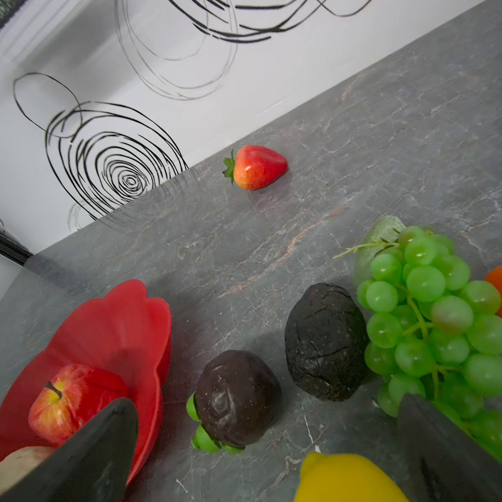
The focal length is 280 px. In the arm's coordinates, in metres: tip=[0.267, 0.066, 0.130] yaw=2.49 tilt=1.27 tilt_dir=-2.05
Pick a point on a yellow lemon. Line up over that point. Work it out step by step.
Yellow lemon: at (338, 478)
Spot straight below the gripper: (337, 451)
Error right in the image ≈ 0.001 m
Error up in the image ≈ -0.011 m
Image right, in the arm's axes = (cos(yaw), sin(yaw)) = (cos(2.49), sin(2.49)) = (-0.795, 0.606)
Image up, in the arm's axes = (-sin(yaw), cos(yaw)) = (-0.606, -0.795)
Move = error right * image right + error up * image up = 0.001 * (-0.795, 0.606) + (-0.011) * (-0.606, -0.795) = (0.006, 0.009) m
Goal = tip + move = (0.267, 0.066) + (0.006, 0.009) = (0.273, 0.075) m
Length of the move = sqrt(0.006^2 + 0.009^2) = 0.011 m
Lined up to begin with (within 0.02 m)? 0.011 < 0.02, so yes
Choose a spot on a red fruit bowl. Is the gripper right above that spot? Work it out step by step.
Red fruit bowl: at (112, 335)
Spot straight below the gripper: (337, 451)
Error right in the image ≈ -0.270 m
Error up in the image ≈ 0.139 m
Image right, in the arm's axes = (cos(yaw), sin(yaw)) = (cos(2.49), sin(2.49)) = (-0.795, 0.606)
Image up, in the arm's axes = (-sin(yaw), cos(yaw)) = (-0.606, -0.795)
Move = error right * image right + error up * image up = -0.270 * (-0.795, 0.606) + 0.139 * (-0.606, -0.795) = (0.130, -0.274) m
Goal = tip + move = (0.267, 0.066) + (0.130, -0.274) = (0.397, -0.208) m
Length of the move = sqrt(0.130^2 + (-0.274)^2) = 0.303 m
Lined up (within 0.02 m)? 0.303 >= 0.02, so no
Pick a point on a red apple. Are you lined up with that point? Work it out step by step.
Red apple: at (81, 389)
Spot straight below the gripper: (337, 451)
Error right in the image ≈ -0.216 m
Error up in the image ≈ 0.059 m
Image right, in the arm's axes = (cos(yaw), sin(yaw)) = (cos(2.49), sin(2.49)) = (-0.795, 0.606)
Image up, in the arm's axes = (-sin(yaw), cos(yaw)) = (-0.606, -0.795)
Move = error right * image right + error up * image up = -0.216 * (-0.795, 0.606) + 0.059 * (-0.606, -0.795) = (0.136, -0.178) m
Goal = tip + move = (0.267, 0.066) + (0.136, -0.178) = (0.403, -0.112) m
Length of the move = sqrt(0.136^2 + (-0.178)^2) = 0.224 m
Lined up (within 0.02 m)? 0.224 >= 0.02, so no
